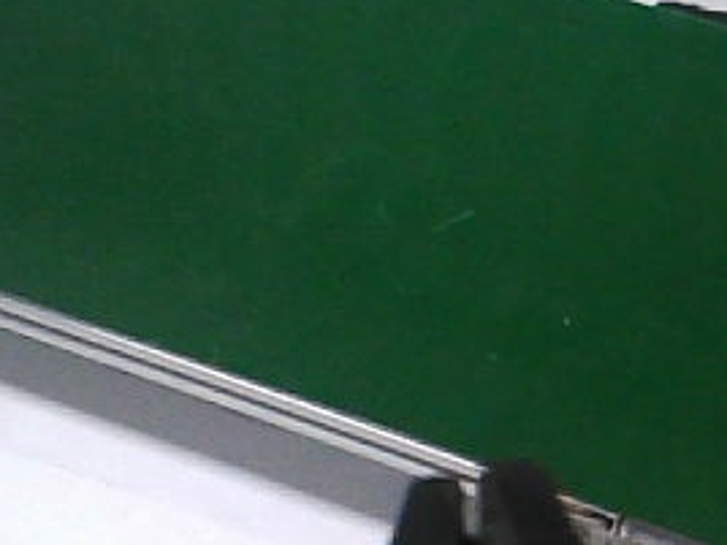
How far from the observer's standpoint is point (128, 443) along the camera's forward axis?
39.8 cm

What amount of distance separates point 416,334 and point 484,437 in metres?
0.032

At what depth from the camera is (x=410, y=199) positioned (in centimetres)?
35.1

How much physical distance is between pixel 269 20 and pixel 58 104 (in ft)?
0.206

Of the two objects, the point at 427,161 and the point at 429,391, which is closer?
the point at 429,391

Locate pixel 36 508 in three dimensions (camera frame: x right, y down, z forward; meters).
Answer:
(-0.092, 0.066, 0.391)

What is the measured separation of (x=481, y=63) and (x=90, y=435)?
157 mm

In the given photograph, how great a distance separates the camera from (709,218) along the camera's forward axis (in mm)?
343

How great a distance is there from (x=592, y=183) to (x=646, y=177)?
0.015 m

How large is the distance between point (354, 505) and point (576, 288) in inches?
3.86

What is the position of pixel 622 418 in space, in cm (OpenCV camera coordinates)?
(6.2, 3.5, 31.9)

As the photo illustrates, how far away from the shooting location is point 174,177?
0.358m

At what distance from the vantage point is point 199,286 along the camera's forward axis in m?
0.342

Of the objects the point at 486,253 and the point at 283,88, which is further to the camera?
the point at 283,88

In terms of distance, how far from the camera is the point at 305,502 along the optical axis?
1.271 ft

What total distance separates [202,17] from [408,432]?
13.9 cm

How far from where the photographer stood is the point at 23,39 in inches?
15.02

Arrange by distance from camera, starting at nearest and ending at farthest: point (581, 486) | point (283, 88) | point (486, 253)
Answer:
point (581, 486) → point (486, 253) → point (283, 88)

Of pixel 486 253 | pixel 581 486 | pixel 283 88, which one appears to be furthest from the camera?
pixel 283 88

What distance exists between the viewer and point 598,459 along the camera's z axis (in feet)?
1.032

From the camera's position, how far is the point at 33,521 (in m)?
0.389

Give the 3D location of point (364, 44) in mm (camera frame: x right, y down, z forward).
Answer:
(0, -64, 375)
